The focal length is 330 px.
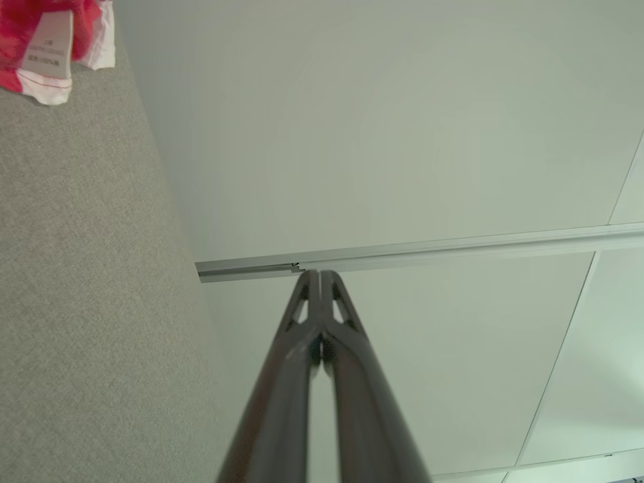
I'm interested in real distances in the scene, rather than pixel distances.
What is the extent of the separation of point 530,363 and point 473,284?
40.0 centimetres

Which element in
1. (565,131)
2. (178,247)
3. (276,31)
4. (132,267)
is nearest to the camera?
(132,267)

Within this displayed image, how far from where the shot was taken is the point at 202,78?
598 millimetres

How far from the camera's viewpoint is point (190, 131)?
2.095 feet

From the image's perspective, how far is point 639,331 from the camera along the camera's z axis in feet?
3.060

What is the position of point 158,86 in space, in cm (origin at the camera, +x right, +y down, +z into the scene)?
(-29.4, -27.8, 59.9)

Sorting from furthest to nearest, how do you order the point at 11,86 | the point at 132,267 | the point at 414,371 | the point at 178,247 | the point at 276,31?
the point at 414,371 > the point at 276,31 > the point at 178,247 > the point at 132,267 > the point at 11,86

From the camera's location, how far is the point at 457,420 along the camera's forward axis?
1107 mm

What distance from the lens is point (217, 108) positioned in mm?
622

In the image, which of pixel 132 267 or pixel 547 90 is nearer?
pixel 132 267

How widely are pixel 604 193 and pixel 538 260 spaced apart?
0.208 metres

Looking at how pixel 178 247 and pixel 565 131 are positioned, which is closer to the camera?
pixel 178 247

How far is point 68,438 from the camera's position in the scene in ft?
0.606

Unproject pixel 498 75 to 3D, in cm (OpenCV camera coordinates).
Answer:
(33.2, -31.4, 61.9)

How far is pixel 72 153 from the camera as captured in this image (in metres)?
0.226

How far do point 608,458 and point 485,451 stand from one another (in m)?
0.600

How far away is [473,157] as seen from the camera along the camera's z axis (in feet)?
2.273

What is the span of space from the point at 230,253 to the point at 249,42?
42.8cm

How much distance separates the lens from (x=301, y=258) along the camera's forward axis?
2.601 feet

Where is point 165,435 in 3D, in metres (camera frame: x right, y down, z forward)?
(-0.144, 0.178, 0.292)

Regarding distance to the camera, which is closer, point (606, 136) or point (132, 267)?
point (132, 267)

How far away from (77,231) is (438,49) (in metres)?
0.631

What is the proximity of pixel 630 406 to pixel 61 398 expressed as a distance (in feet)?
5.455
